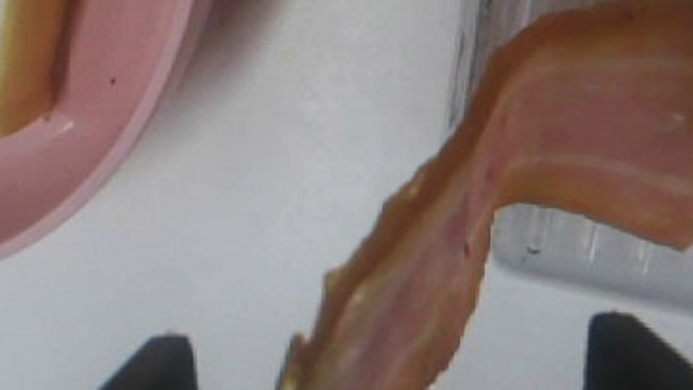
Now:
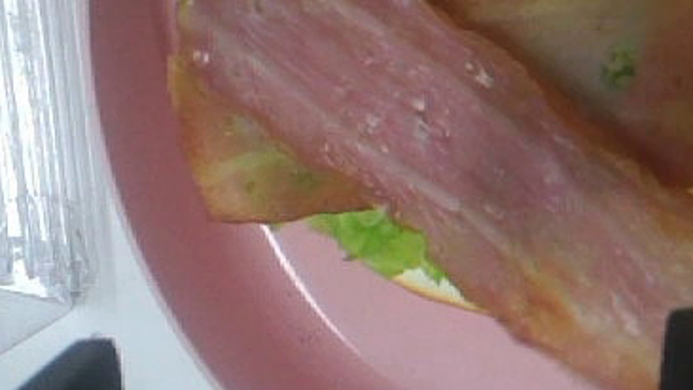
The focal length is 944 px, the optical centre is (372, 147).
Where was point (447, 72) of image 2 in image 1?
out of view
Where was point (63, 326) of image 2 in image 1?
out of view
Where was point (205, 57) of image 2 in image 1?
out of view
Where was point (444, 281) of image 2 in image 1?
out of view
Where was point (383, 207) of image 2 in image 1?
out of view
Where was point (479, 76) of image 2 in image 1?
out of view
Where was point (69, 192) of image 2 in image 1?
out of view
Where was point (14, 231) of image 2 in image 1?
out of view
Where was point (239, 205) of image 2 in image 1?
out of view
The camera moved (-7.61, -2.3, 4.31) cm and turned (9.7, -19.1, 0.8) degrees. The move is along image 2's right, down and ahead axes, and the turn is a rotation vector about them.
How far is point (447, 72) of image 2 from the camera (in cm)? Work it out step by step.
Same point in image 1: out of view, so can't triangulate
Depth by eye ≈ 17.7 cm
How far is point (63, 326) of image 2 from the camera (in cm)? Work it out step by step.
Same point in image 1: out of view, so can't triangulate
Depth by eye ≈ 31.2 cm
